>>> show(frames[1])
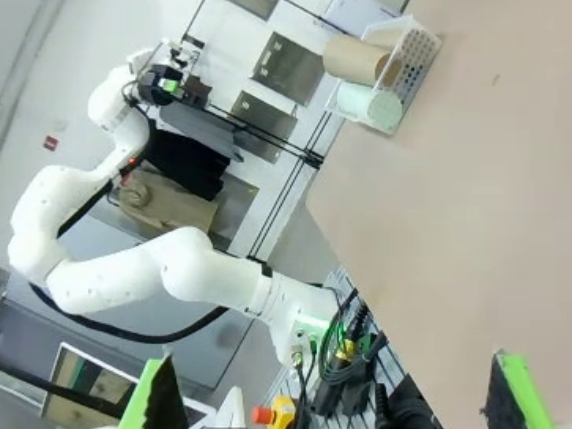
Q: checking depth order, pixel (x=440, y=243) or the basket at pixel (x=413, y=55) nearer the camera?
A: pixel (x=440, y=243)
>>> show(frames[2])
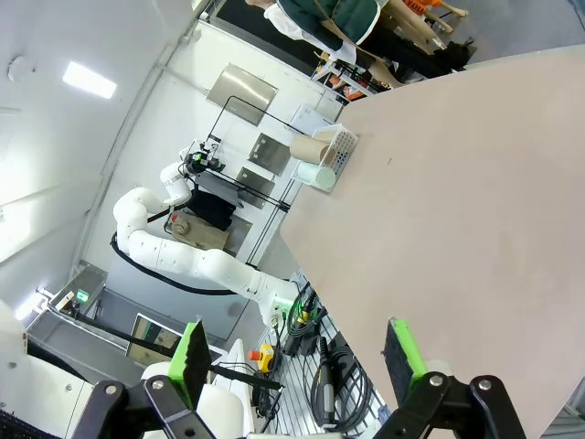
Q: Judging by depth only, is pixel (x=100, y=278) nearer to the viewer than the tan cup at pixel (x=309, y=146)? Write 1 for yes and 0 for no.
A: 0
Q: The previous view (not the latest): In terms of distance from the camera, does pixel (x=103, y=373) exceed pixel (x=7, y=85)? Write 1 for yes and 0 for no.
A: 0
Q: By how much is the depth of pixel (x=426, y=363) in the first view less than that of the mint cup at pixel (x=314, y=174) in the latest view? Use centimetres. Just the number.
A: 38
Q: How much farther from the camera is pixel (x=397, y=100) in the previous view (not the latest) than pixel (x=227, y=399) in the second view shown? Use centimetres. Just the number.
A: 52
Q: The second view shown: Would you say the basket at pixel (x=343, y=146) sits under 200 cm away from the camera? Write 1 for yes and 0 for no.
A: 1
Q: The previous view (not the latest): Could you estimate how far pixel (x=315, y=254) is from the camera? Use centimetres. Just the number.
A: 373
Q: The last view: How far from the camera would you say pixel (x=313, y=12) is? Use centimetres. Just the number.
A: 178
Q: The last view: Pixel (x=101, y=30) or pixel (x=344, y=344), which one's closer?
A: pixel (x=344, y=344)
